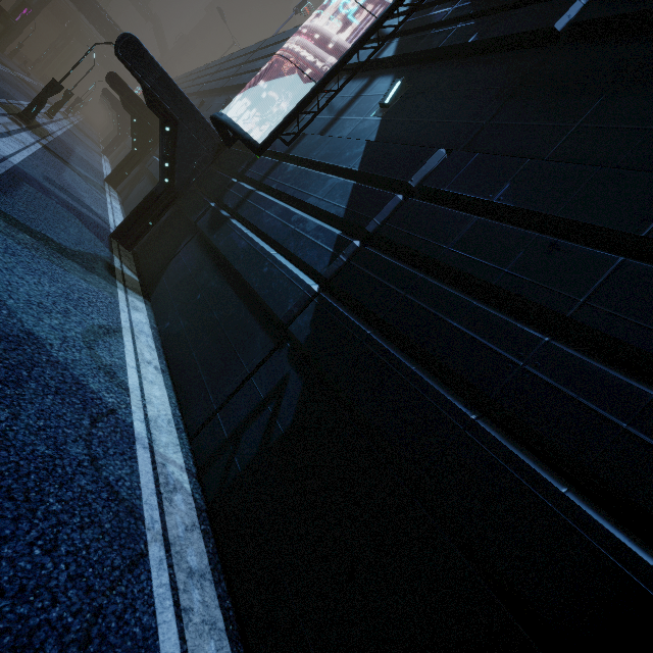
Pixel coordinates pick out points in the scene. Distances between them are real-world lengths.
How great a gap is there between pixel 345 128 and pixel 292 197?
2.32 metres

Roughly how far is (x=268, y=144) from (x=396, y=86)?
319 centimetres

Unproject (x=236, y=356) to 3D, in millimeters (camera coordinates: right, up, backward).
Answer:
(-1491, -497, -5391)

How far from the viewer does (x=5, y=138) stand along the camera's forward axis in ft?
36.2

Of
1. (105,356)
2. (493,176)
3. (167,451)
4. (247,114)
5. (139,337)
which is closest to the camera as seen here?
(493,176)

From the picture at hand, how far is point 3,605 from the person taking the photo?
2119 mm

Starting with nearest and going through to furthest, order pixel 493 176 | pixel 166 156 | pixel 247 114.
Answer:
pixel 493 176 < pixel 166 156 < pixel 247 114

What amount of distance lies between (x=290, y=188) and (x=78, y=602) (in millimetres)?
6833

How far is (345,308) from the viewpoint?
172 inches

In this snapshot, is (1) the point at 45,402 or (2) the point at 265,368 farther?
(2) the point at 265,368

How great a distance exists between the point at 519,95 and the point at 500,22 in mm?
2110

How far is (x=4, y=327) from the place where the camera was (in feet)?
13.4

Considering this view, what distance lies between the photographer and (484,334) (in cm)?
312

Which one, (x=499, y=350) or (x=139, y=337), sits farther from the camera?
(x=139, y=337)

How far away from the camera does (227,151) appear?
10969mm

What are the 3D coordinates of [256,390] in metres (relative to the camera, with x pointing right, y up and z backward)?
(-1.01, -0.92, -4.73)

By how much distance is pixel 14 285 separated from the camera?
4910 millimetres

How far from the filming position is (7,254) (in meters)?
5.43

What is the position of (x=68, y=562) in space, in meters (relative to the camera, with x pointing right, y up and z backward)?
(-2.03, -1.87, -2.58)

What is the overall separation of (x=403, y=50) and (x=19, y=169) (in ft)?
35.7

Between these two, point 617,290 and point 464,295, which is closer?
point 617,290

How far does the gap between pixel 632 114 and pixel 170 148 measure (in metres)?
11.4

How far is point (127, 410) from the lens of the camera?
4535 millimetres
